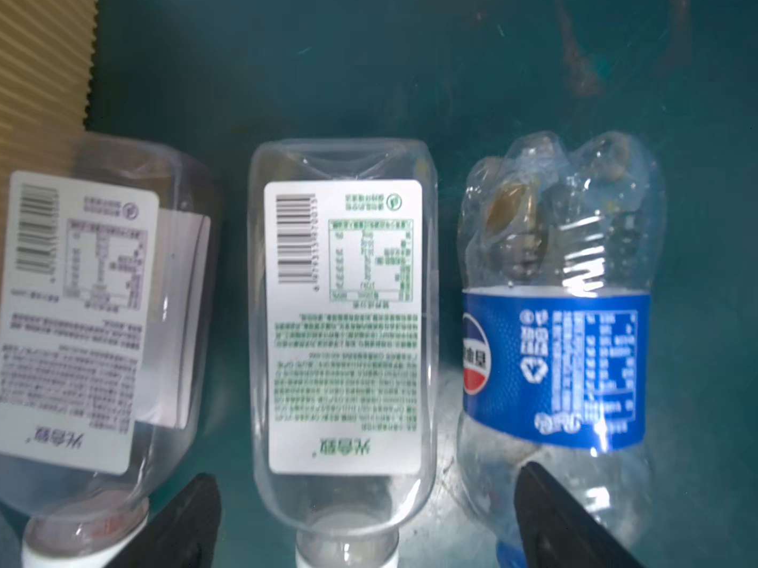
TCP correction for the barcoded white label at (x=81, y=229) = 9.2 centimetres to the left / 4.8 centimetres up
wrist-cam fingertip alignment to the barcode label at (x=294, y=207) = 2.0 centimetres to the left / 5.5 centimetres up
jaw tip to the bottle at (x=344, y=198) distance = 7.9 centimetres
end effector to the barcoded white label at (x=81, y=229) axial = 5.4 centimetres
